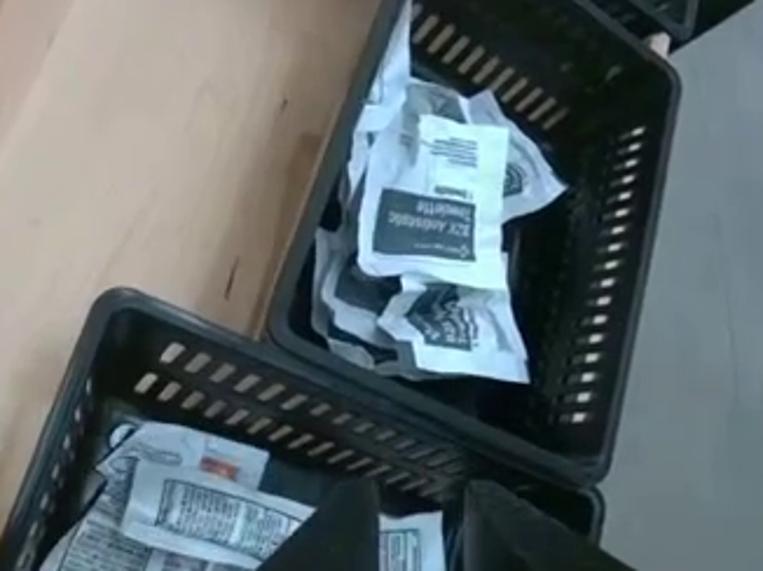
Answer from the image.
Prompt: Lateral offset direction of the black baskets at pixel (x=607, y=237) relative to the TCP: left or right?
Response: Right

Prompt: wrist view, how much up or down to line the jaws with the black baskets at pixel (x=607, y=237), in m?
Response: 0.008 meters up

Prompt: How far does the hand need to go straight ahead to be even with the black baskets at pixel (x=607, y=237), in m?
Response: 0.169 meters

